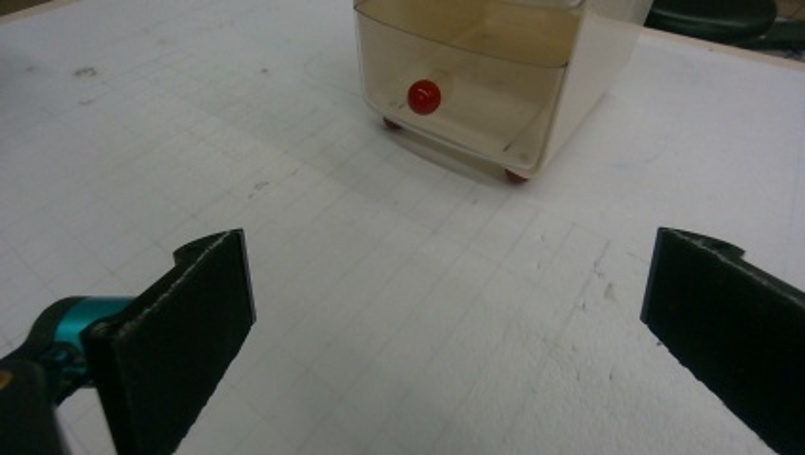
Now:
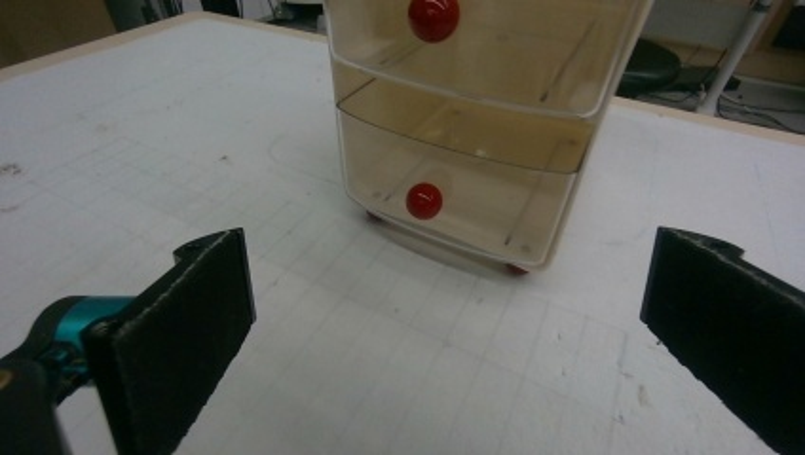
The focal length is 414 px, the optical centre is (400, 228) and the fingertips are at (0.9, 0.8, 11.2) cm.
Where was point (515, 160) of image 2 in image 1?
[509, 57]
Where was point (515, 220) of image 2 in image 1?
[518, 132]
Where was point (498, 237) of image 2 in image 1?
[498, 145]
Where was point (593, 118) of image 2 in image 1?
[577, 9]
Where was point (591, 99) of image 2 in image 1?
out of view
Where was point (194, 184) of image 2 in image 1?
[236, 91]
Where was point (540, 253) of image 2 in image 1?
[533, 157]
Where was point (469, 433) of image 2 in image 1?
[440, 301]
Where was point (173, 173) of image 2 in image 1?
[219, 81]
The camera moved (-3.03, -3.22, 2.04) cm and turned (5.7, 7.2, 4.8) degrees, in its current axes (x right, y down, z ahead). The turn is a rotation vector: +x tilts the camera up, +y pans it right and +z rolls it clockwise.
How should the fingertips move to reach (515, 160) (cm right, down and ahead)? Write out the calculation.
In image 1: (509, 57)
Lens distortion: small
With the camera's turn undone = (509, 57) rotated by (-5.7, -7.2, -4.8) degrees = (440, 101)
Shift in x = 440 − 515 = -75 px
Pixels from centre = 440 − 400 = 40 px
Depth = (focal length × move right − pixels from centre × move ahead) ÷ shift = (414 × (-3.03) − 40 × 2.04) ÷ (-75) = (-1254.42 − 81.6) ÷ (-75) = -1336.02 ÷ (-75) = 17.8 cm
Right of the camera = (x − centre x) × depth ÷ focal length = (515 − 400) × 17.8 ÷ 414 = 4.9 cm
Down from the camera = (y − centre y) × depth ÷ focal length = (160 − 228) × 17.8 ÷ 414 = -2.9 cm
From the fingertips = (right, down, depth) − fingertips = (4.9, -2.9, 17.8) − (0.9, 0.8, 11.2) = (4.0, -3.7, 6.6) cm
If I closed now, would that point be between the fingertips? no
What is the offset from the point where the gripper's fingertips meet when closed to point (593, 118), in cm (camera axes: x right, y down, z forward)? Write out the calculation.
In image 1: (577, 9)
Lens distortion: small
With the camera's turn undone = (577, 9) rotated by (-5.7, -7.2, -4.8) degrees = (496, 56)
Shift in x = 496 − 593 = -97 px
Pixels from centre = 496 − 400 = 96 px
Depth = (focal length × move right − pixels from centre × move ahead) ÷ shift = (414 × (-3.03) − 96 × 2.04) ÷ (-97) = (-1254.42 − 195.84) ÷ (-97) = -1450.26 ÷ (-97) = 15.0 cm
Right of the camera = (x − centre x) × depth ÷ focal length = (593 − 400) × 15.0 ÷ 414 = 7.0 cm
Down from the camera = (y − centre y) × depth ÷ focal length = (118 − 228) × 15.0 ÷ 414 = -4.0 cm
From the fingertips = (right, down, depth) − fingertips = (7.0, -4.0, 15.0) − (0.9, 0.8, 11.2) = (6.1, -4.8, 3.8) cm
If I closed now, would that point be between the fingertips? no
